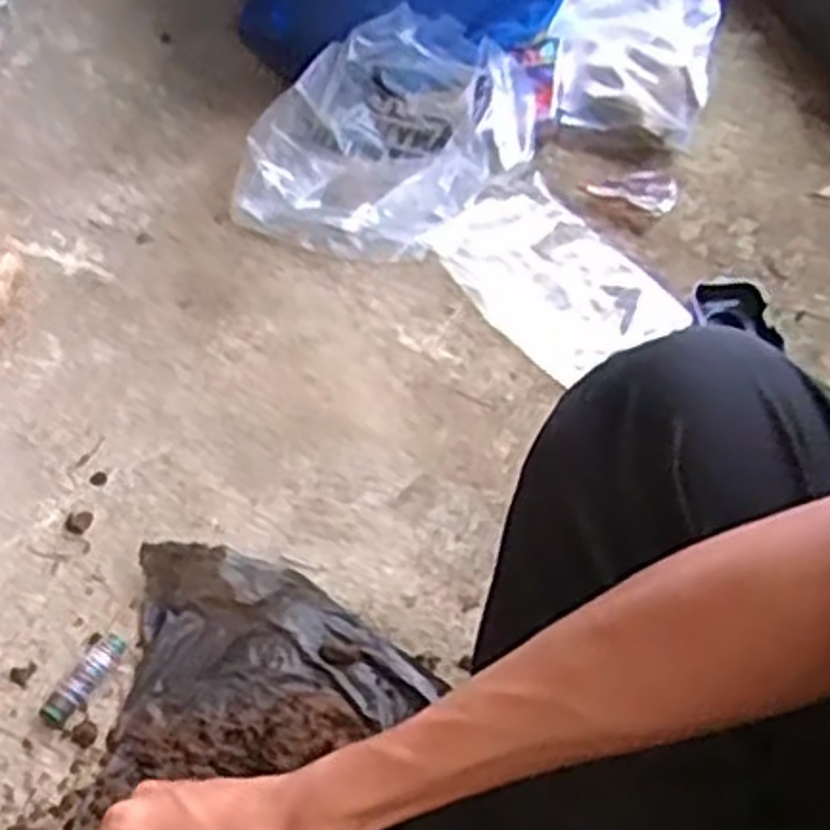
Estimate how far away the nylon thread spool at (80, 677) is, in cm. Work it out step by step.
Endpoints: (117, 634), (50, 728)
Actual size ~ 6.9 cm
Size in pixels = sqrt((117 - 50)**2 + (728 - 634)**2) = 115 px
Focal length ~ 1120 px
Depth = focal length * actual size / size in pixels = 1120 * 6.9 / 115 = 67.2 cm
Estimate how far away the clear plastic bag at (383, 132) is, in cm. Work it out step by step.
Endpoints: (248, 134), (533, 132)
Actual size ~ 21.3 cm
Size in pixels = sqrt((533 - 248)**2 + (134 - 132)**2) = 285 px
Depth = focal length * actual size / size in pixels = 1120 * 21.3 / 285 = 83.7 cm
